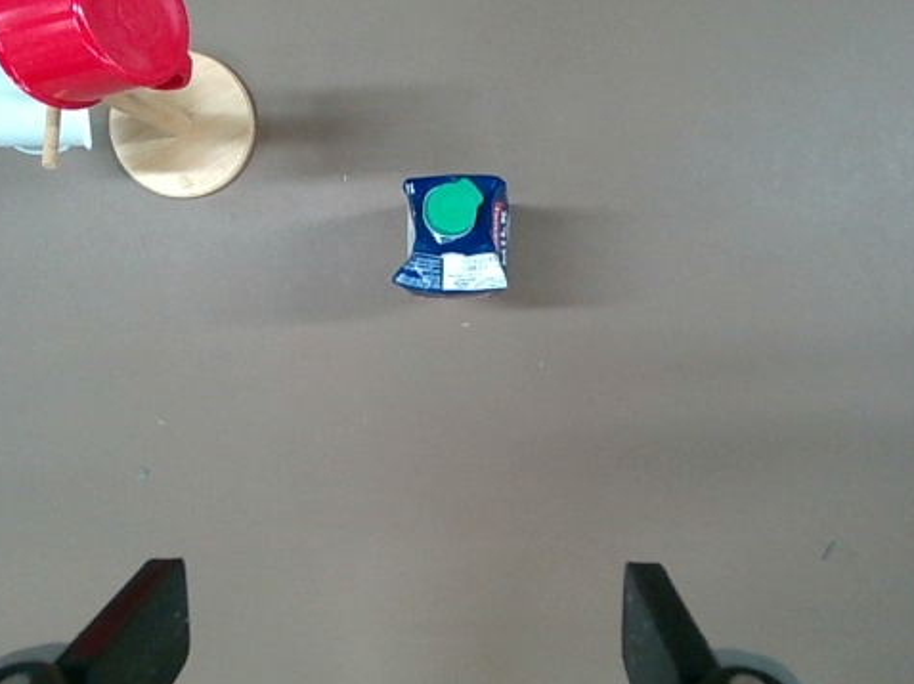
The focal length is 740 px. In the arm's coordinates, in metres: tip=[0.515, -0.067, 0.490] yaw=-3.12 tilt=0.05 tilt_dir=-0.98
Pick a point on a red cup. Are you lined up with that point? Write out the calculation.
Red cup: pixel (87, 23)
Where the gripper would land: (456, 370)
Gap right in the image ~ -0.165 m
Gap up in the image ~ 0.202 m
Image right, in the arm's axes = (cos(yaw), sin(yaw)) = (cos(-3.12), sin(-3.12)) = (-1.000, -0.022)
Image up, in the arm's axes = (-sin(yaw), cos(yaw)) = (0.022, -1.000)
Move = gap right * image right + gap up * image up = -0.165 * (-1.000, -0.022) + 0.202 * (0.022, -1.000) = (0.169, -0.198) m
Target = tip + move = (0.515, -0.067) + (0.169, -0.198) = (0.684, -0.265) m
Length of the move = sqrt(0.169**2 + (-0.198)**2) = 0.260 m
Lined up (within 0.02 m)? 0.260 >= 0.02, so no
